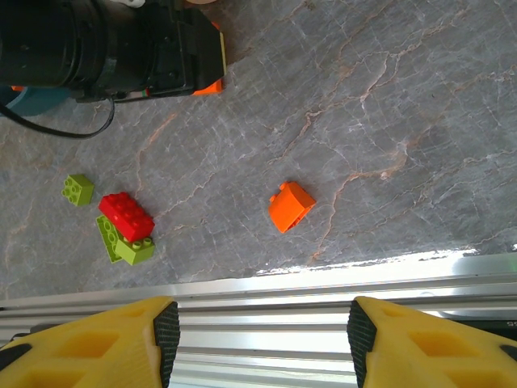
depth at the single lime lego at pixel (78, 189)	41.4 cm
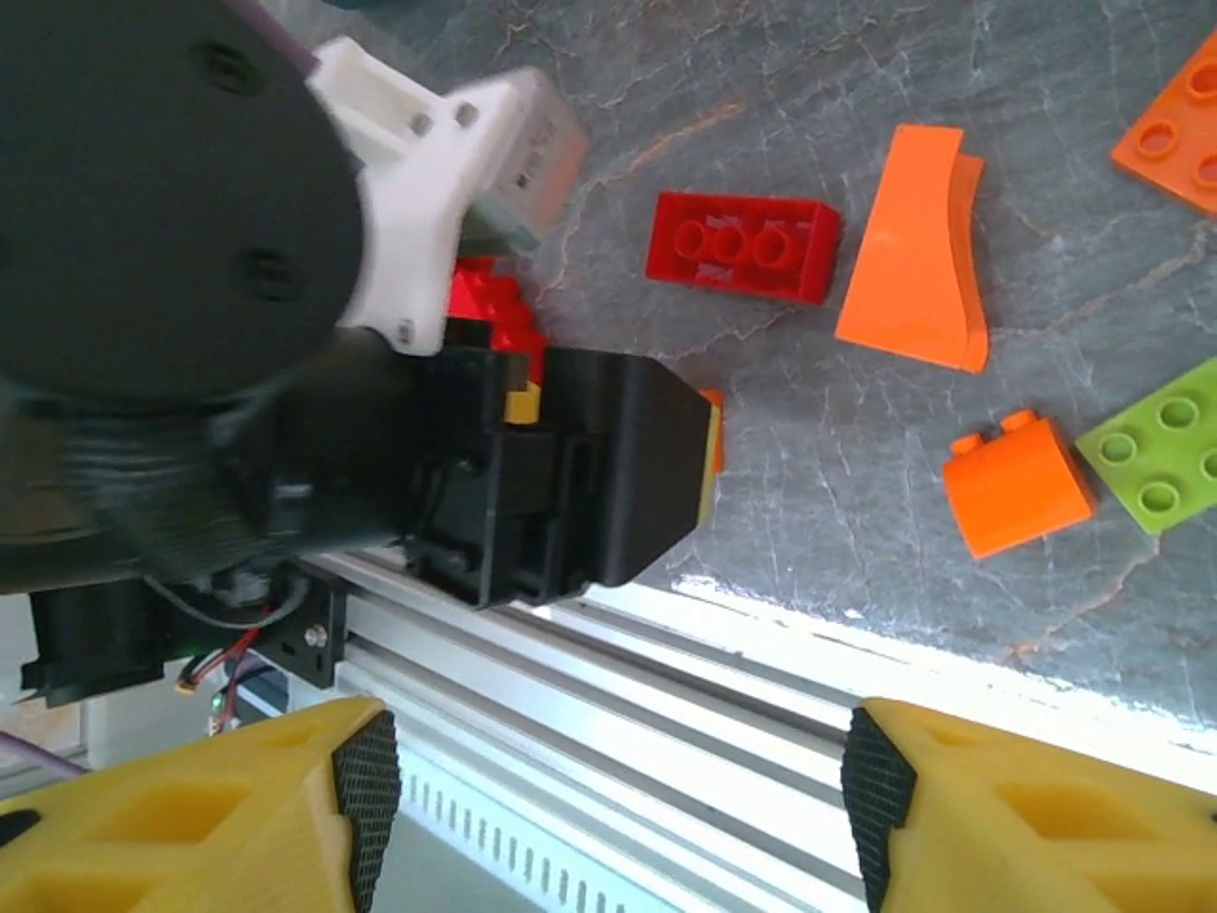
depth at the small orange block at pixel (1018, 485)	20.2 cm
